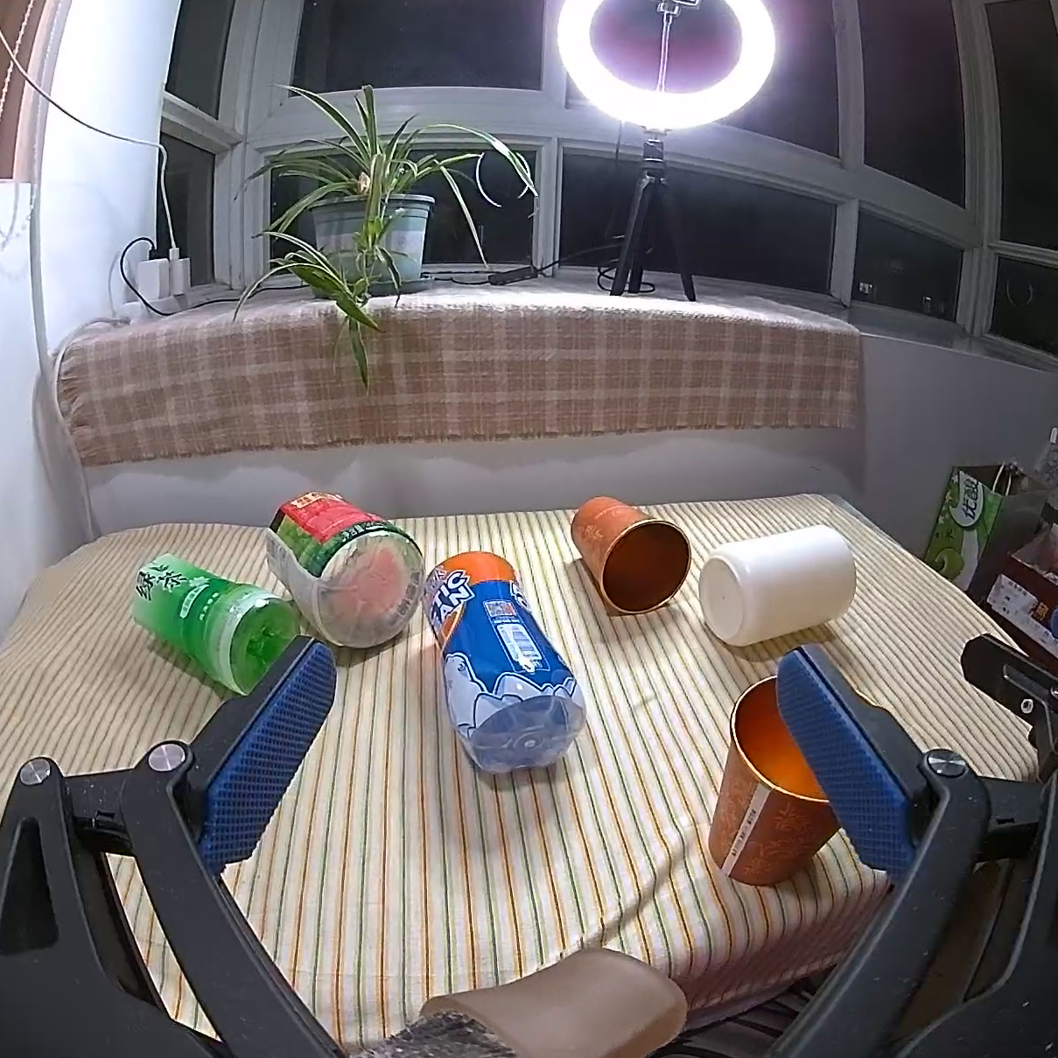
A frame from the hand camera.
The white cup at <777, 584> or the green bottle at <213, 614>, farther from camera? white cup
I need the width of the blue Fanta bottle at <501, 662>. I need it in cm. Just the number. 5.7
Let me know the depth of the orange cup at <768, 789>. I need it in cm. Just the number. 15.3
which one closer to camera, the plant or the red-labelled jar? red-labelled jar
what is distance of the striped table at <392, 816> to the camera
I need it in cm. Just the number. 21.4
